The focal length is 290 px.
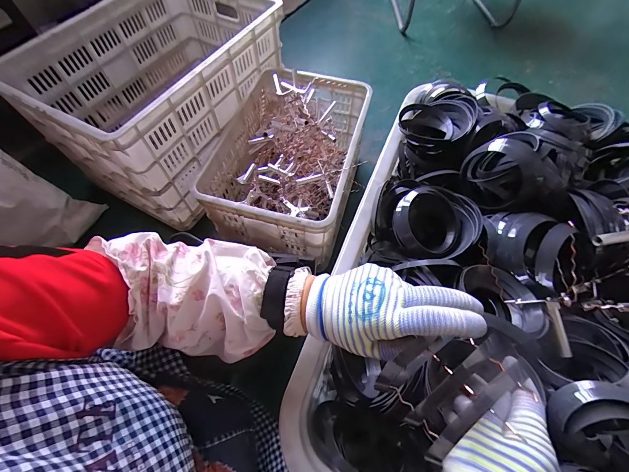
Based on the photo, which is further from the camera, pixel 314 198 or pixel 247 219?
pixel 314 198

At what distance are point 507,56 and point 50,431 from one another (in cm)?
186.5

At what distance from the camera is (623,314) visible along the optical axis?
432 mm

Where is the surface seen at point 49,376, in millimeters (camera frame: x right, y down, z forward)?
(-182, 96, 200)

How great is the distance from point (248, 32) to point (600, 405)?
100.7cm

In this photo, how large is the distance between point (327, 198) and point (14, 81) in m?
0.836

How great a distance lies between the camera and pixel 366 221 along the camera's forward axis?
1.633 ft

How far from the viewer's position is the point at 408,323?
23.4 centimetres

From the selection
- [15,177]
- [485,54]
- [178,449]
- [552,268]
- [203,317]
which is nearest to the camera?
[178,449]

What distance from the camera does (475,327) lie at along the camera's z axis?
8.87 inches

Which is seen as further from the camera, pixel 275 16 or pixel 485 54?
pixel 485 54

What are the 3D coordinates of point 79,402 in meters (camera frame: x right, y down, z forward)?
(-0.165, 0.117, 0.204)

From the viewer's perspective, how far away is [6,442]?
0.167 meters

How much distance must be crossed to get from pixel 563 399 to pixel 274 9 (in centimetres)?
106.7

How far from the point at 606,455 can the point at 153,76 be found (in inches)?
56.26

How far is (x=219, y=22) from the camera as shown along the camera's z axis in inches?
38.38

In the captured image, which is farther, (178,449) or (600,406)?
(600,406)

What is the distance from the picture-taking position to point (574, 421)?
1.107 feet

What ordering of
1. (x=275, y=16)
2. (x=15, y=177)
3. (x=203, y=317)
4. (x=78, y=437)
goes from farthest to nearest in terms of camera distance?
(x=275, y=16), (x=15, y=177), (x=203, y=317), (x=78, y=437)

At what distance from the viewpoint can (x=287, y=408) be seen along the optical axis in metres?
0.372

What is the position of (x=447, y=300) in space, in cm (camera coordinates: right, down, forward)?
(11.4, 5.5, 24.9)

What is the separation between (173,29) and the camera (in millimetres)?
1018

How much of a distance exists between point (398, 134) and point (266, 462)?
62.5cm
